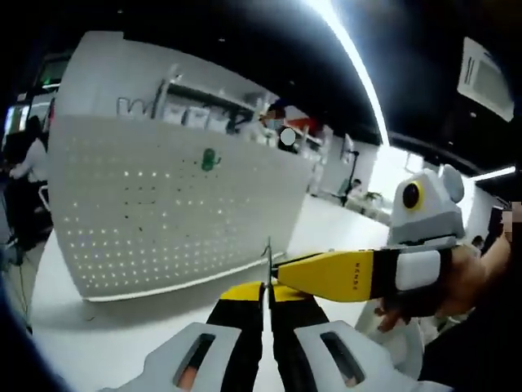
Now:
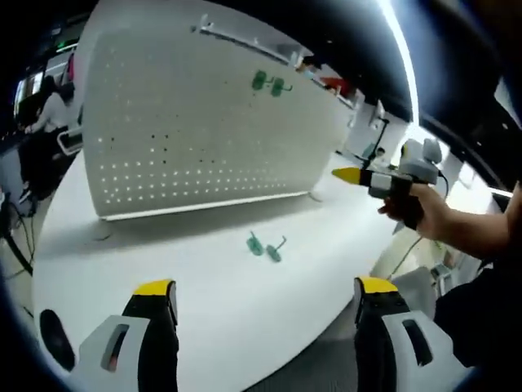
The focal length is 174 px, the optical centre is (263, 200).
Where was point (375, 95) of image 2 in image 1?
[343, 128]
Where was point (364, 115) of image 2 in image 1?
[334, 150]
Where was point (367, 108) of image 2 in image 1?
[337, 142]
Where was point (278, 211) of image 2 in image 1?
[252, 276]
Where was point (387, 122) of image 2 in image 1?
[357, 153]
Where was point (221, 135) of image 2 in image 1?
[181, 214]
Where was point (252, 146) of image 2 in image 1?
[214, 220]
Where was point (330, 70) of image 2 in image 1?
[297, 111]
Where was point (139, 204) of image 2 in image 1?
[117, 280]
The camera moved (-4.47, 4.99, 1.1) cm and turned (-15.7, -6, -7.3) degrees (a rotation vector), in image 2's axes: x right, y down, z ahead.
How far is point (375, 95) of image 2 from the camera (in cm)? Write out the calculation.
Match in image 1: (343, 128)
Lens distortion: too large to triangulate
Depth ~ 345.8 cm
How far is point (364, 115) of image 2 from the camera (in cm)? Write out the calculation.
Match in image 1: (334, 150)
Lens distortion: too large to triangulate
Depth ~ 410.8 cm
